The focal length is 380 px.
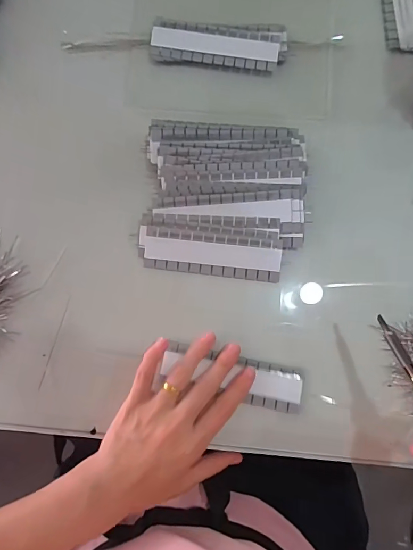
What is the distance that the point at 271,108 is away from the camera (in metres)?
0.379

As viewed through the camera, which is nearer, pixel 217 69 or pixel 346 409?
pixel 346 409

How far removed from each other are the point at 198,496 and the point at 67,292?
23.4 centimetres

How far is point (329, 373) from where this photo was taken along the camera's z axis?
347mm

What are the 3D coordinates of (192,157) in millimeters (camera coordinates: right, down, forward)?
(-12, -107, 344)

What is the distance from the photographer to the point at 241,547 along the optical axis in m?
0.311

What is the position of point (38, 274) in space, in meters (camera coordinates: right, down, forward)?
(-0.158, -0.001, 0.356)

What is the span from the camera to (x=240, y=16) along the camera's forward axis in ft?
1.369

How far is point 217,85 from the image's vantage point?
382mm

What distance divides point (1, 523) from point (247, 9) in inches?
20.86

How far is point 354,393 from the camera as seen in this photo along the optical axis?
342 mm

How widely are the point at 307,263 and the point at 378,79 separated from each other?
0.677ft

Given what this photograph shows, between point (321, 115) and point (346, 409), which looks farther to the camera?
point (321, 115)

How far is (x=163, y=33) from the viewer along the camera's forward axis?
14.83 inches

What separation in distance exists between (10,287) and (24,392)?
0.096 m

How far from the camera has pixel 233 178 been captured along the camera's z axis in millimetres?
349

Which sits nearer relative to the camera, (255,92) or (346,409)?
(346,409)

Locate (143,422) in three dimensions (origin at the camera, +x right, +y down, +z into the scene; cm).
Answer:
(-5.1, 11.9, 30.6)

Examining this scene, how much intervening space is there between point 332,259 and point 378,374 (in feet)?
0.365

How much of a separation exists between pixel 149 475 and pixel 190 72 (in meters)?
0.370

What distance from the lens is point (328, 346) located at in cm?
34.9
